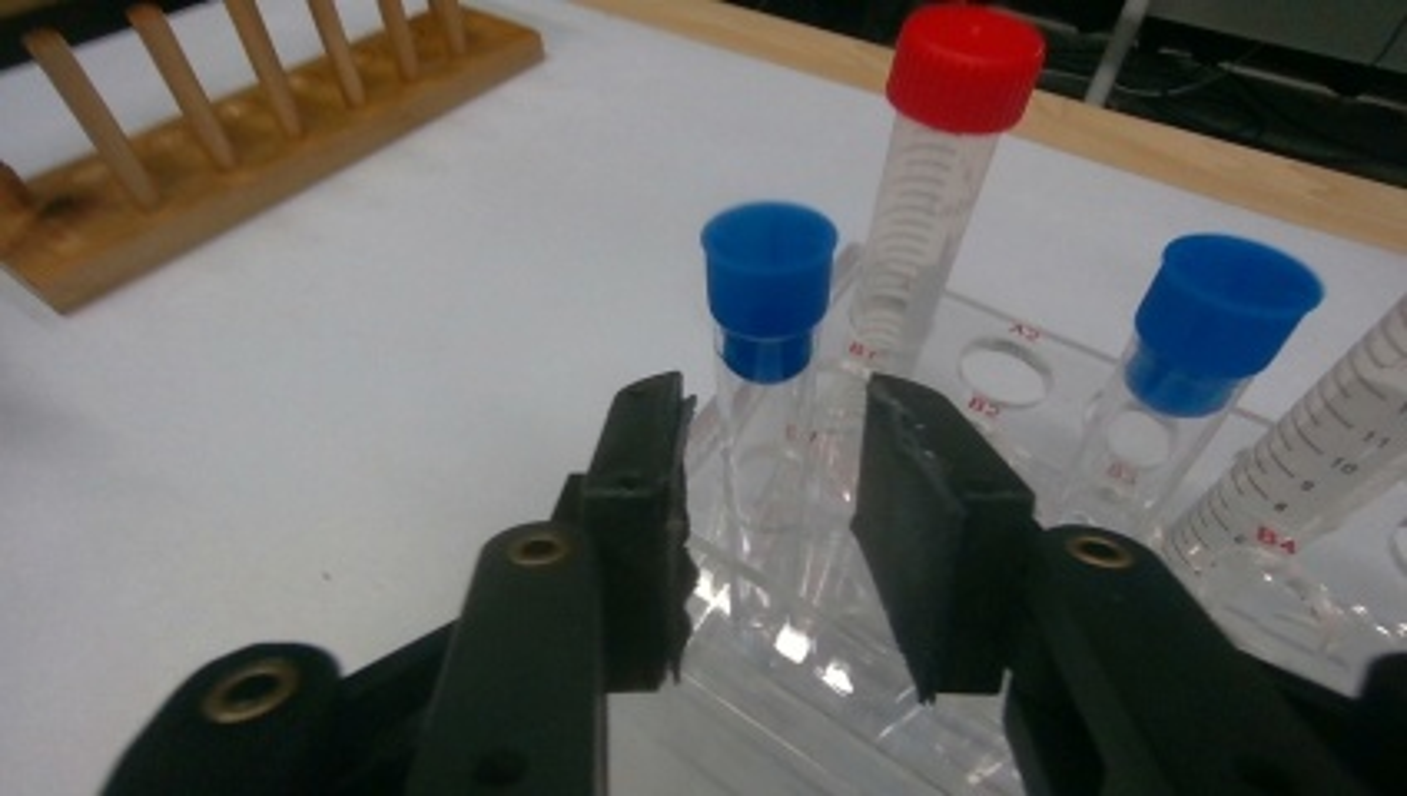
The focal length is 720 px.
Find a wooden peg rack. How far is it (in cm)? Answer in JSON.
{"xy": [101, 223], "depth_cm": 25.6}
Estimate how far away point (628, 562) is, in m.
0.073
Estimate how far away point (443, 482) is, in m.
0.202
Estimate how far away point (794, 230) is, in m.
0.089
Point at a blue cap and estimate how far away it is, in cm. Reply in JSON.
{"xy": [768, 240], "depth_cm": 8.7}
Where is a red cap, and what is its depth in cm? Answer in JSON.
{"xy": [970, 54], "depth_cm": 10.0}
